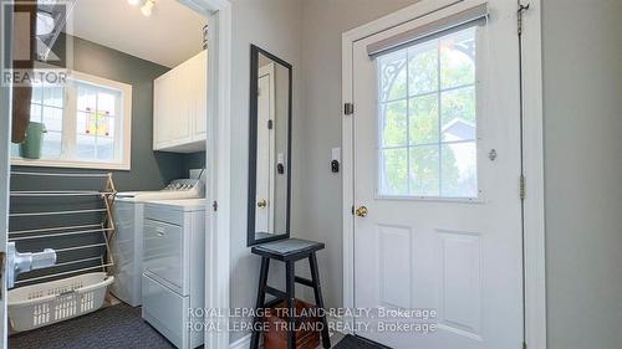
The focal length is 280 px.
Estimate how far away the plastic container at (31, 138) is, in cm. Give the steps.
Edge pixels: (36, 121), (28, 159)
Physical span ≈ 31.7 cm
Apparent span = sqrt((36 - 28)^2 + (159 - 121)^2) = 39 px
Depth = focal length * physical span / apparent span = 280 * 31.7 / 39 = 227.6 cm
